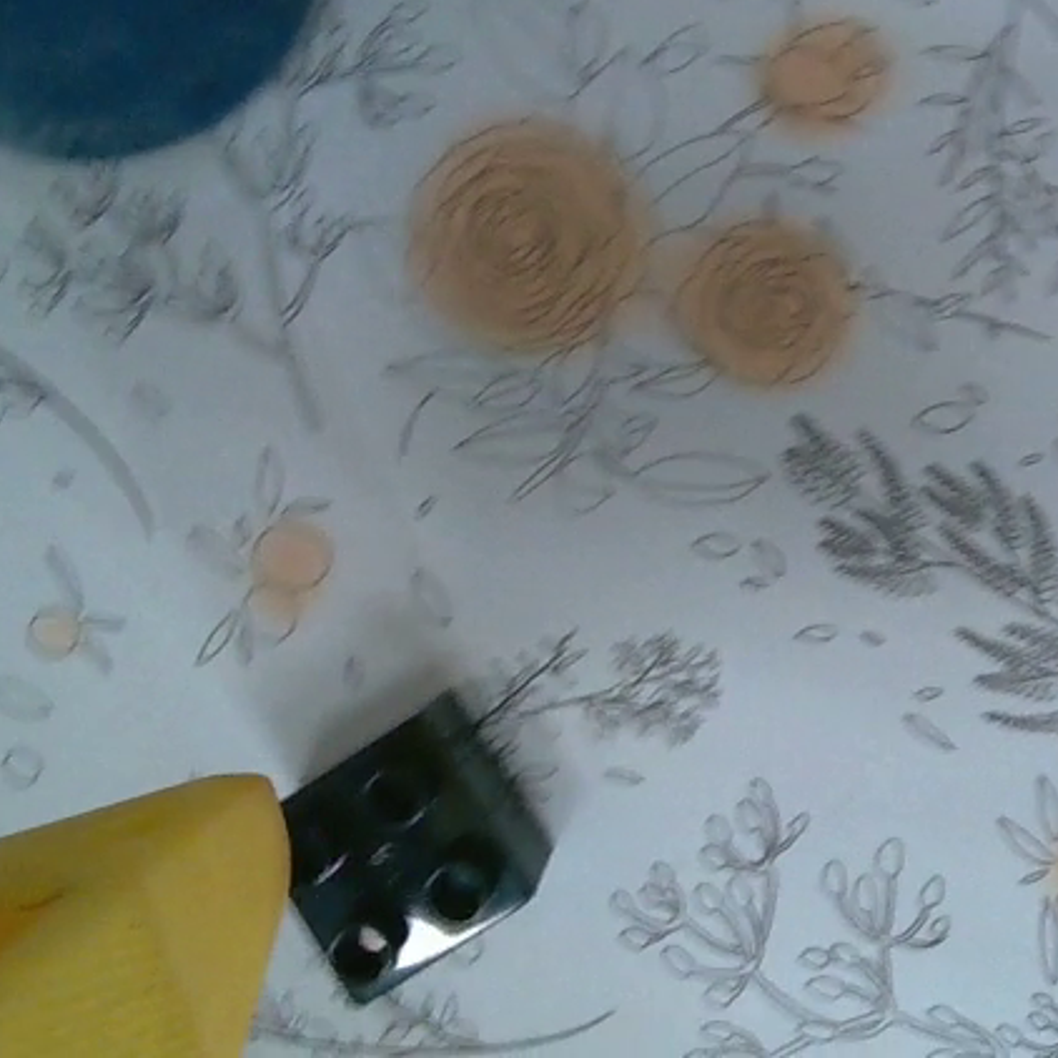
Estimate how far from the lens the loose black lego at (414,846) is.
approximately 14 centimeters

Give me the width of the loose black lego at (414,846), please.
approximately 4 centimeters

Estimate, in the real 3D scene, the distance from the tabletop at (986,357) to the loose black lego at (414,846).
approximately 12 centimeters

